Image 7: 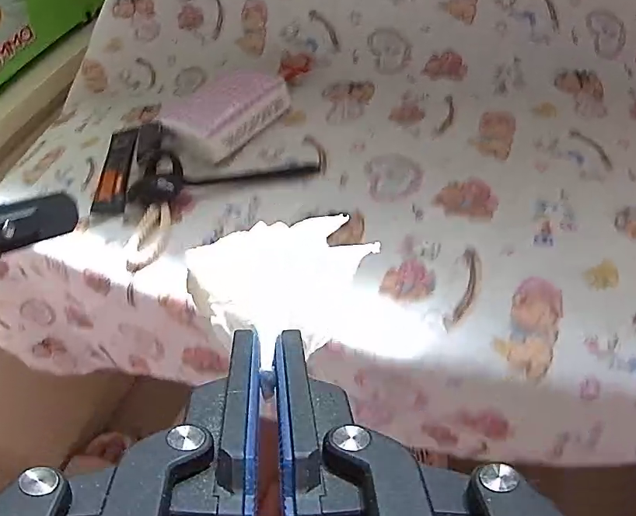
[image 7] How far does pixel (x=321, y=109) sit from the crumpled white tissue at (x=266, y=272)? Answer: Around 0.193 m.
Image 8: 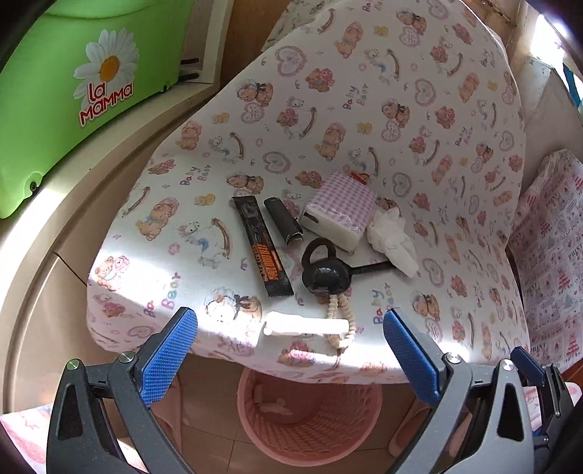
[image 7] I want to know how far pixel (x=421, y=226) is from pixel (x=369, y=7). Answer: Around 0.184 m.
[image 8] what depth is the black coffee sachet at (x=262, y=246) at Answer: Around 0.165 m.
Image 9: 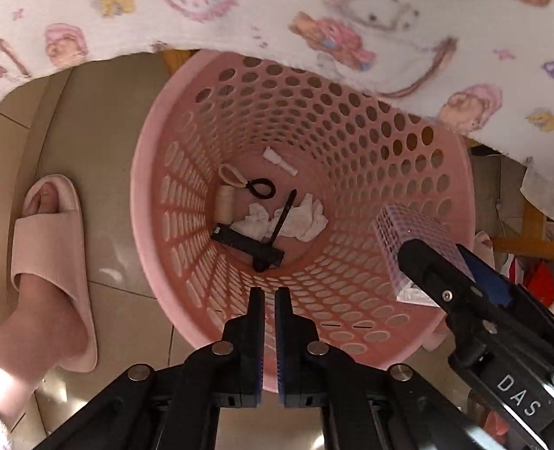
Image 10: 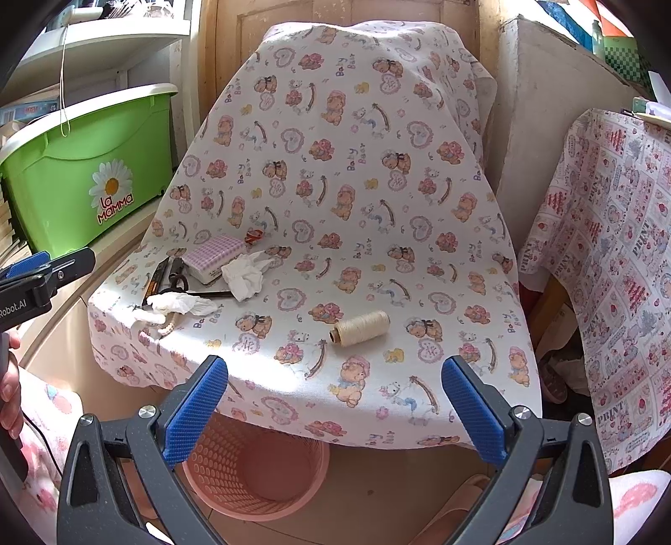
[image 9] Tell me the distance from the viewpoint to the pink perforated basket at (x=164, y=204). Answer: Around 0.143 m.
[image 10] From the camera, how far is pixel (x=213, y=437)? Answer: Around 0.382 m.
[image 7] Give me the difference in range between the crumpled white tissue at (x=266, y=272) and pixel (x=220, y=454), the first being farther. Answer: Around 0.071 m.
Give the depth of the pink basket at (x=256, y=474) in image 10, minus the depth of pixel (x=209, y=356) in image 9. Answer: 0.357 m.
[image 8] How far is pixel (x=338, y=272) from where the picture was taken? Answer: Around 0.156 m.
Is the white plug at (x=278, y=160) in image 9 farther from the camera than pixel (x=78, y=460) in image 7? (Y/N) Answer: N.
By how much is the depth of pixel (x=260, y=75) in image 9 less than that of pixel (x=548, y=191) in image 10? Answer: 0.132 m.
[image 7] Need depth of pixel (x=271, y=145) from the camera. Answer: Around 0.292 m.
